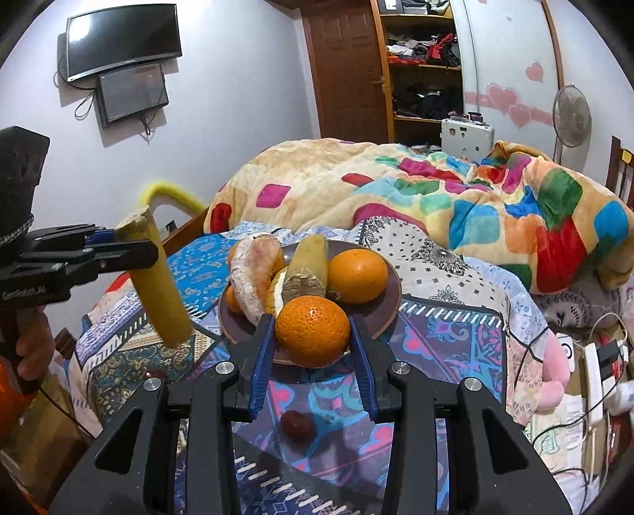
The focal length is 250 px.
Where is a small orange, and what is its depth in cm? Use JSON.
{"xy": [311, 326], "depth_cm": 10.3}
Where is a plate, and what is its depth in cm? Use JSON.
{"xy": [379, 311], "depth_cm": 22.3}
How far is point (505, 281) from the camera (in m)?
0.345
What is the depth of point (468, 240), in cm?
41.4
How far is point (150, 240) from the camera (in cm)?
13.6
